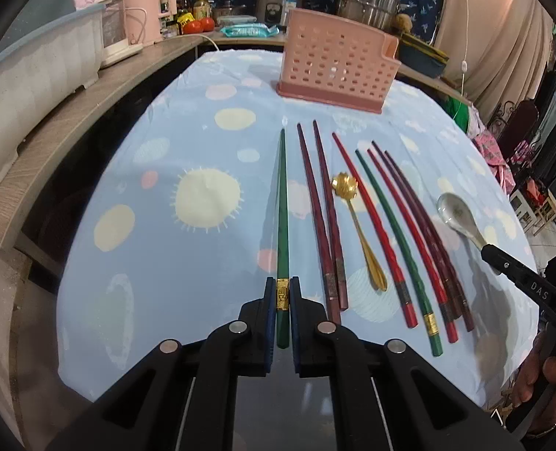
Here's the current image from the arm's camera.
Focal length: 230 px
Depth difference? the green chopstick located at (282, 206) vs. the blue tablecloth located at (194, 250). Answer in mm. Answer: 26
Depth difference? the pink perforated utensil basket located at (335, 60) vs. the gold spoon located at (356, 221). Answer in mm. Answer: 62
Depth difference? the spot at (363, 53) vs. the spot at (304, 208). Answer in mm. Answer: 45
